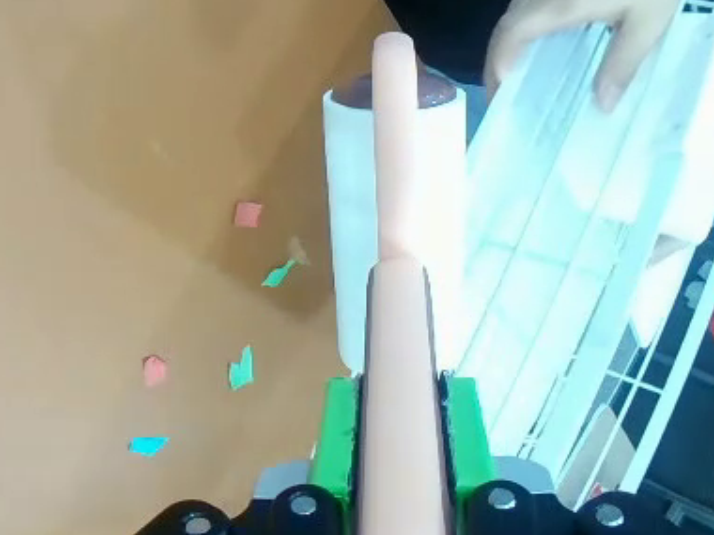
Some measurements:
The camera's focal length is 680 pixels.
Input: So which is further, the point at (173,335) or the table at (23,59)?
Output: the point at (173,335)
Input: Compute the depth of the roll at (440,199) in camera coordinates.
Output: 20.2 centimeters
